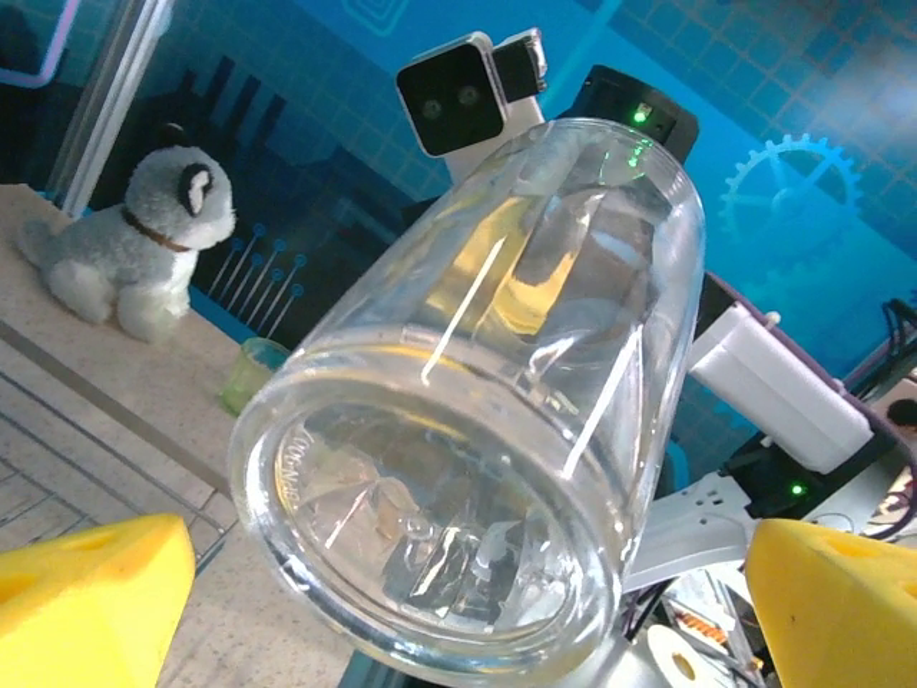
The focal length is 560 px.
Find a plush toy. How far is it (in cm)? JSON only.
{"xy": [136, 251], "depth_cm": 60.8}
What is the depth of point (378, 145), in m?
0.734
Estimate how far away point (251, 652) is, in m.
0.440
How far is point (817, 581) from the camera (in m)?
0.075
